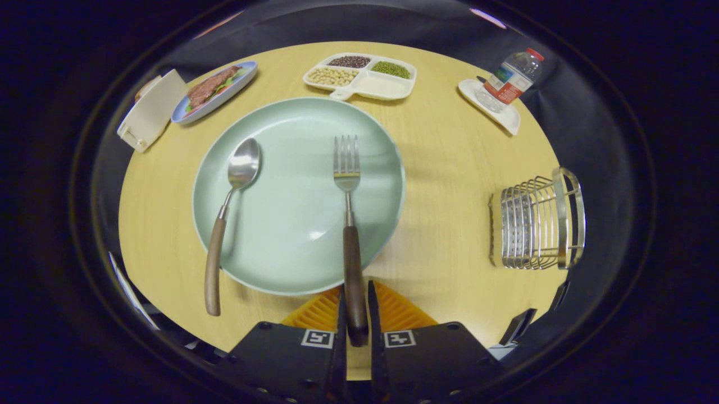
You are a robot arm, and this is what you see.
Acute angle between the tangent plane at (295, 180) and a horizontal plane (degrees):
2°
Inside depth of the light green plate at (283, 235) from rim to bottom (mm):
22 millimetres
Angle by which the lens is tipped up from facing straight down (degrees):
13°
